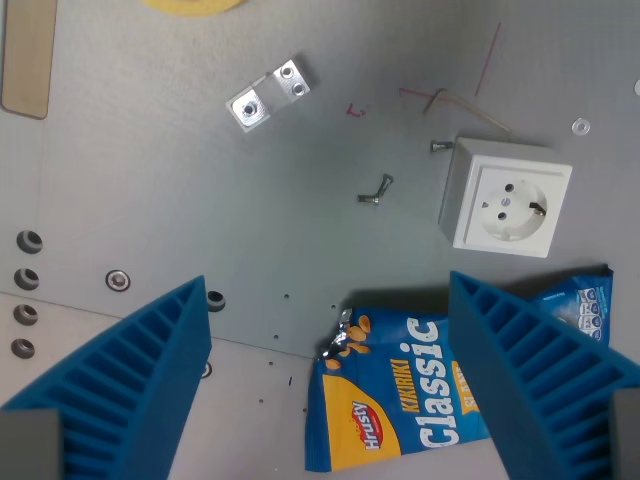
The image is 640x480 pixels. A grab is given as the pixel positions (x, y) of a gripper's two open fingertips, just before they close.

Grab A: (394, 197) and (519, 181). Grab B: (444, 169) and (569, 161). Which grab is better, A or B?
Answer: B

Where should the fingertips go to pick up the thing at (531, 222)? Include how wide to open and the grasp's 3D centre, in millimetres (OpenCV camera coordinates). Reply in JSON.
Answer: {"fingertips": [[436, 186], [564, 202]], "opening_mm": 86, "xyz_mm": [118, -35, 404]}

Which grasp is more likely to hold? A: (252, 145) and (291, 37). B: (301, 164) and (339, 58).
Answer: A

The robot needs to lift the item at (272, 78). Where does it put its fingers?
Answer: [[249, 62], [289, 121]]

